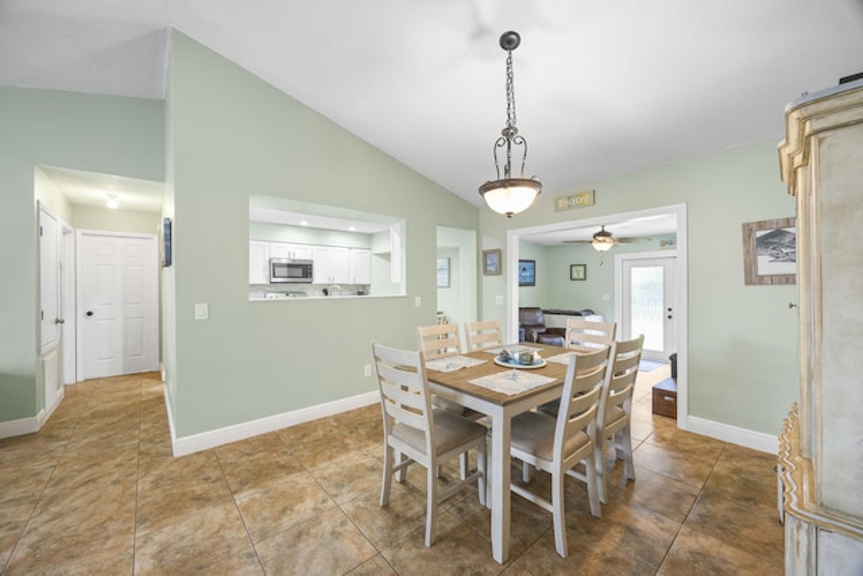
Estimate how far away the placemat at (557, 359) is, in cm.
245.7
